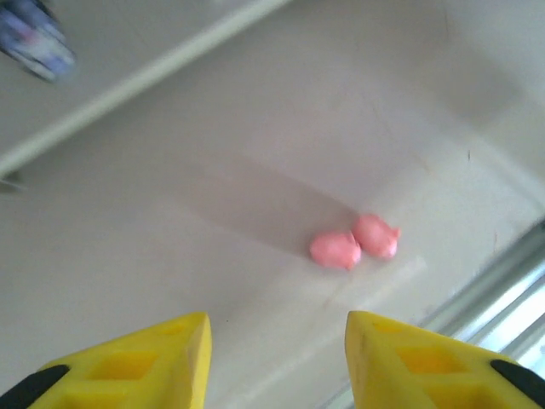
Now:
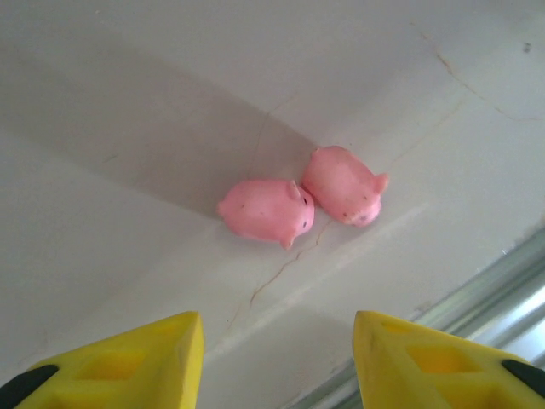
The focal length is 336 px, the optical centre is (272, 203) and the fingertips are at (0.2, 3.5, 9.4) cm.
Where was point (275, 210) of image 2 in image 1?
[342, 249]
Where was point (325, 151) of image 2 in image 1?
[365, 216]
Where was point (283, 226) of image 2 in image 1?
[347, 258]
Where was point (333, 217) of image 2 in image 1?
[372, 253]
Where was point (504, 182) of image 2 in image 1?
[467, 232]
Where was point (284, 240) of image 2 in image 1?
[347, 267]
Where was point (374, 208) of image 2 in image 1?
[394, 248]
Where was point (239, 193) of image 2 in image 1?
[322, 240]
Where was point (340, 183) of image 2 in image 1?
[375, 234]
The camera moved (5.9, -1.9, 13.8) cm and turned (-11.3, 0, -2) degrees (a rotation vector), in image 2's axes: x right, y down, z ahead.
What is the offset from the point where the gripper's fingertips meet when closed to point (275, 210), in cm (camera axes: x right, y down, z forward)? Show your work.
Match in image 1: (342, 249)
Lens distortion: small
Without the rotation = (342, 249) rotated by (11.3, 0, 2) degrees = (341, 185)
Shift in x = 341 − 275 = 66 px
Pixels from centre = 341 − 272 = 69 px
Depth = (focal length × move right − pixels from centre × move ahead) ÷ shift = (336 × 5.9 − 69 × 13.8) ÷ 66 = (1982.4 − 952.2) ÷ 66 = 1030.2 ÷ 66 = 15.6 cm
Right of the camera = (x − centre x) × depth ÷ focal length = (275 − 272) × 15.6 ÷ 336 = 0.1 cm
Down from the camera = (y − centre y) × depth ÷ focal length = (210 − 203) × 15.6 ÷ 336 = 0.3 cm
From the fingertips = (right, down, depth) − fingertips = (0.1, 0.3, 15.6) − (0.2, 3.5, 9.4) = (-0.1, -3.2, 6.2) cm
Would the fingertips close on that exact spot? no
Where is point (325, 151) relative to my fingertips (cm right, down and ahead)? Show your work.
Match in image 1: (365, 216)
Lens distortion: small
Without the rotation = (365, 216) rotated by (11.3, 0, 2) degrees = (367, 153)
Shift in x = 367 − 325 = 42 px
Pixels from centre = 367 − 272 = 95 px
Depth = (focal length × move right − pixels from centre × move ahead) ÷ shift = (336 × 5.9 − 95 × 13.8) ÷ 42 = (1982.4 − 1311) ÷ 42 = 671.4 ÷ 42 = 16.0 cm
Right of the camera = (x − centre x) × depth ÷ focal length = (325 − 272) × 16.0 ÷ 336 = 2.5 cm
Down from the camera = (y − centre y) × depth ÷ focal length = (151 − 203) × 16.0 ÷ 336 = -2.5 cm
From the fingertips = (right, down, depth) − fingertips = (2.5, -2.5, 16.0) − (0.2, 3.5, 9.4) = (2.3, -6.0, 6.6) cm
Would the fingertips close on that exact spot? no
